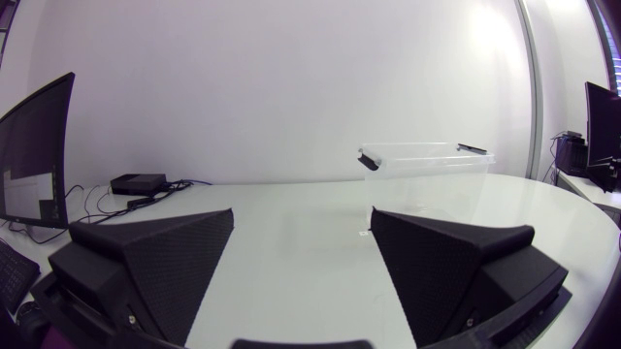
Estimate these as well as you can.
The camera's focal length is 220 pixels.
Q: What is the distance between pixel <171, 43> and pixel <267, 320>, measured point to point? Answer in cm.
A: 93.6
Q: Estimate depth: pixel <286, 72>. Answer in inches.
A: 28.7
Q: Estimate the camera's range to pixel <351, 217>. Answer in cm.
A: 51.8
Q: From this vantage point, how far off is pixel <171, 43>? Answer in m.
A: 0.677
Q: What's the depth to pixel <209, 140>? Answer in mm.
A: 771
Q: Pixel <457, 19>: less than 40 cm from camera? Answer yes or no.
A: no
